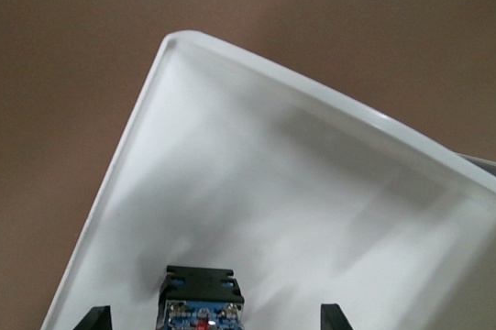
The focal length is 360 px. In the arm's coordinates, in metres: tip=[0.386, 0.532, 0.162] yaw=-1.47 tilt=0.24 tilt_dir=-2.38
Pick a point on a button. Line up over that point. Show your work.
Button: at (200, 327)
Spot straight below the gripper: (216, 311)
Offset right in the image ≈ -0.008 m
Offset up in the image ≈ 0.007 m (measured in the arm's xy plane; from this camera angle, the point appears below the landing spot)
Image right, in the arm's axes = (cos(yaw), sin(yaw)) = (cos(-1.47), sin(-1.47)) = (0.101, -0.995)
Image up, in the arm's axes = (-sin(yaw), cos(yaw)) = (0.995, 0.101)
Move = offset right × image right + offset up × image up = -0.008 × (0.101, -0.995) + 0.007 × (0.995, 0.101) = (0.006, 0.009) m
Goal = tip + move = (0.386, 0.532) + (0.006, 0.009) = (0.392, 0.541) m
Length of the move = √(0.006² + 0.009²) = 0.011 m
Lined up before moving (within 0.02 m)? 0.011 < 0.02, so yes
